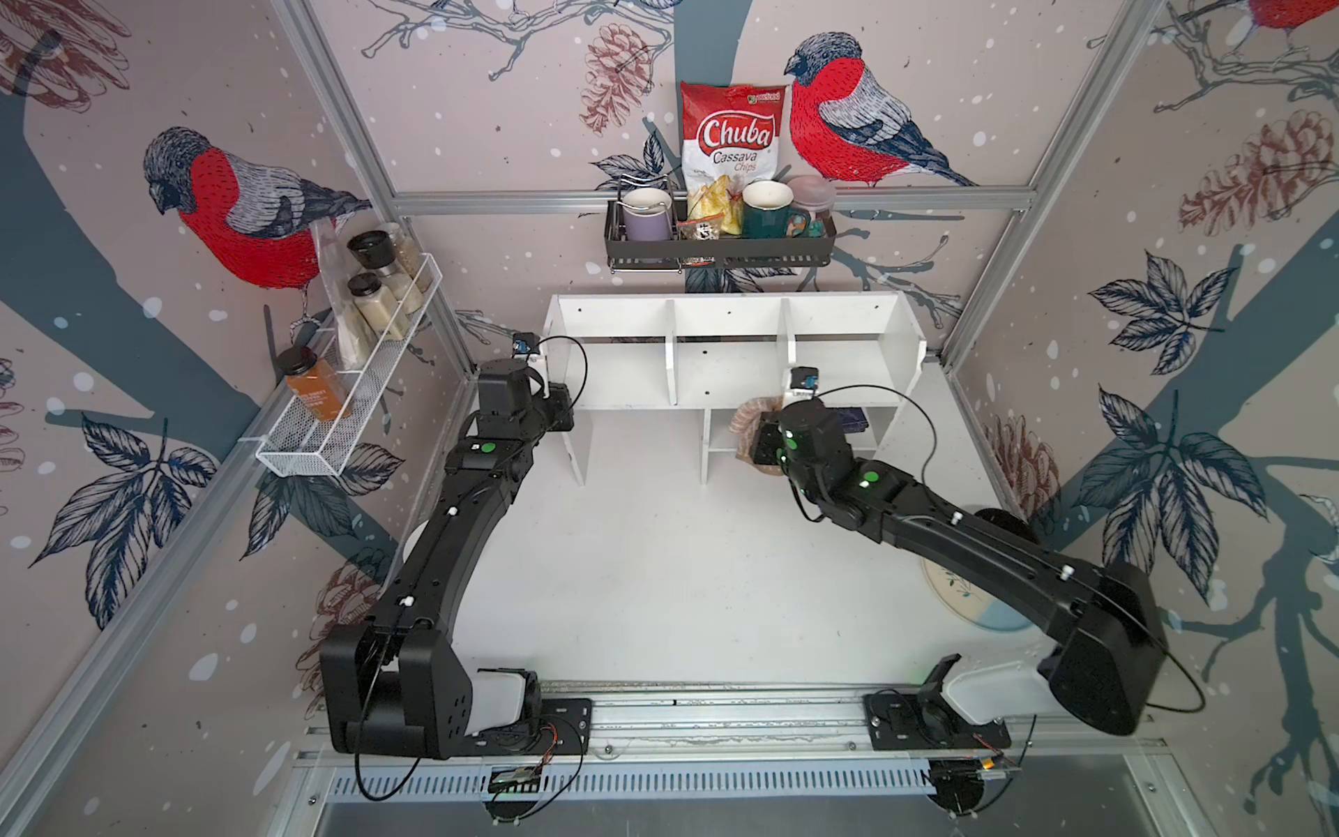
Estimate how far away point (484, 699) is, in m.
0.549
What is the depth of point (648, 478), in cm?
101.3
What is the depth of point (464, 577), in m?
0.483
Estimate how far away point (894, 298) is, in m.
0.838
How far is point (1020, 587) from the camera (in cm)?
45.6
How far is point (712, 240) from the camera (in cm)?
86.2
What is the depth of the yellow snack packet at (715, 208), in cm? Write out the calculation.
True size ≈ 9.5 cm
Opposite edges: (715, 178), (715, 238)
Size in the image = 238 - 178 = 60 px
Focal length ≈ 510 px
Distance = focal length × true size / size in the image = 510 × 9.5 / 60 = 80.8 cm
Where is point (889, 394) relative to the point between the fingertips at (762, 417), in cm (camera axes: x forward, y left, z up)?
-10.6, -15.9, 3.5
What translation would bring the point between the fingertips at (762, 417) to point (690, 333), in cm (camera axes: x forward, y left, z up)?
7.4, 11.3, 14.4
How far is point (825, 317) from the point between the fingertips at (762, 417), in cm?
21.4
